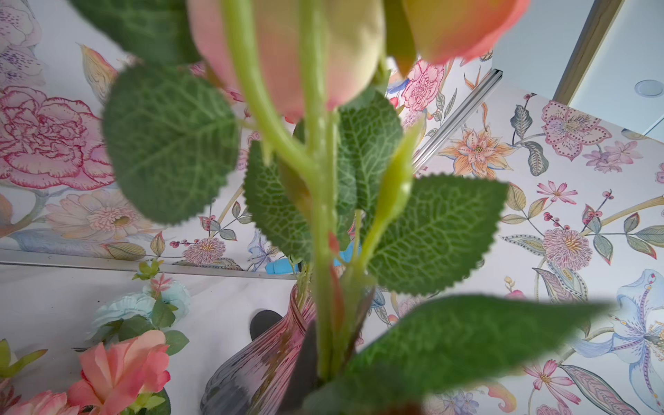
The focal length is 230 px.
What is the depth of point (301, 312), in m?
0.295
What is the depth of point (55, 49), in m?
0.248
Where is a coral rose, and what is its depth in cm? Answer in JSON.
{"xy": [123, 370], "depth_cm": 22.6}
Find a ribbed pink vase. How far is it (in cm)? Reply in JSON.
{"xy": [245, 388], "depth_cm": 30.7}
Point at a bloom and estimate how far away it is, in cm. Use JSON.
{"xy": [58, 149], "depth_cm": 29.5}
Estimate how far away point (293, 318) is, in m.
0.294
